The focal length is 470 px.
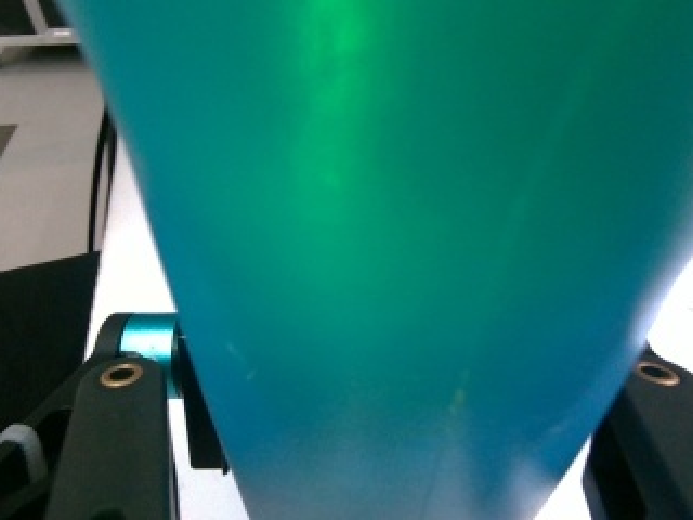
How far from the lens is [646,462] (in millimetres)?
64

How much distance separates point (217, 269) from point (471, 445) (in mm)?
40

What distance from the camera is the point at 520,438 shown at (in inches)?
2.50

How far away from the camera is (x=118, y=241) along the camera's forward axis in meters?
0.254

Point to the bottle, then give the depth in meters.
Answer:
(410, 237), 0.042 meters

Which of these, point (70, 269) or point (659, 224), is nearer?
point (659, 224)

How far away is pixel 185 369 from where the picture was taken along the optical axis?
8.4 cm

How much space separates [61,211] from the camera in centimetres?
121.0

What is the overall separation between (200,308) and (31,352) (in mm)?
346

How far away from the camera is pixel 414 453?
63mm

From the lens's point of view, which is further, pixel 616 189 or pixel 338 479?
pixel 338 479

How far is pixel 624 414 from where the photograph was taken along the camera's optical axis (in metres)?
0.071

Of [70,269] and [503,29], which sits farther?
[70,269]

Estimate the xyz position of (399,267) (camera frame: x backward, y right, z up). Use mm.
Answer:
(-44, 5, -1)

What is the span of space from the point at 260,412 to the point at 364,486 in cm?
2.0

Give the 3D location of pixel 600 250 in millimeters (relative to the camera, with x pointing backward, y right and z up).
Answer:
(-44, 23, 1)

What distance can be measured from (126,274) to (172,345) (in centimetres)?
17.7

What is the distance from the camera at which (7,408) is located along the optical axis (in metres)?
0.300
